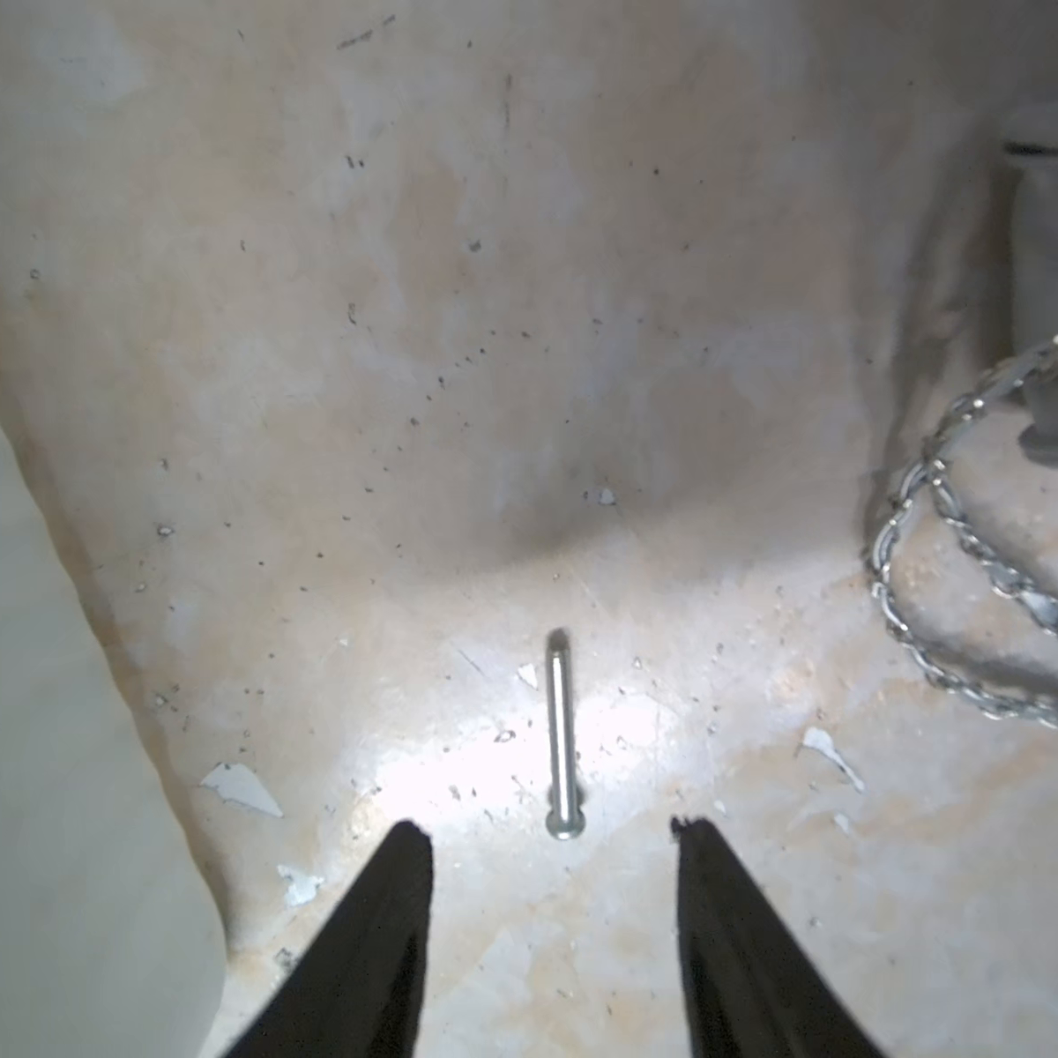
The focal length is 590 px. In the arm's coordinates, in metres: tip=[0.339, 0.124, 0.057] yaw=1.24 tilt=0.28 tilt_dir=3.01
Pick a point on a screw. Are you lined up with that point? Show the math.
Screw: pixel (565, 821)
Going straight down, the gripper lands at: (534, 712)
Offset right in the picture: about 0.008 m
Offset up in the picture: about -0.027 m
Picture right, in the arm's axes = (cos(yaw), sin(yaw)) = (cos(1.24), sin(1.24)) = (0.325, 0.946)
Picture up, in the arm's axes = (-sin(yaw), cos(yaw)) = (-0.946, 0.325)
Move = offset right * picture right + offset up * picture up = 0.008 * (0.325, 0.946) + (-0.027) * (-0.946, 0.325) = (0.028, -0.001) m
Target = tip + move = (0.339, 0.124) + (0.028, -0.001) = (0.367, 0.123) m
Length of the move = sqrt(0.028^2 + (-0.001)^2) = 0.028 m
Lined up (within 0.02 m)? 0.028 >= 0.02, so no
